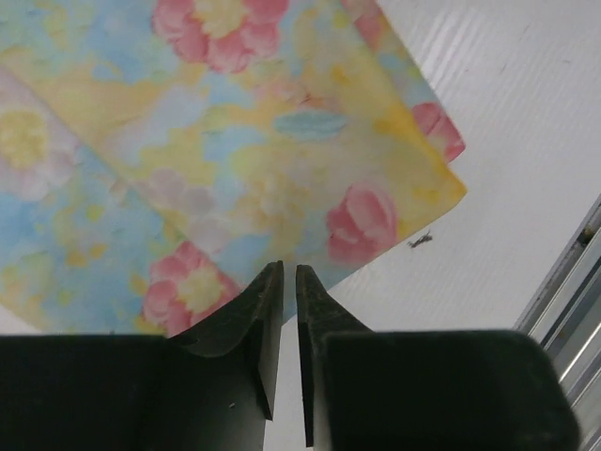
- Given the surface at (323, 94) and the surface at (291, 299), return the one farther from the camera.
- The surface at (291, 299) is further.
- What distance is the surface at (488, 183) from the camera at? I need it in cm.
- The surface at (488, 183) sits about 16.4cm away.
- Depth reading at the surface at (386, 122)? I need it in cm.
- The depth is 14.9cm.
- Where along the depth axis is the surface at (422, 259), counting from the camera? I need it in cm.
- Maybe 17.4cm.
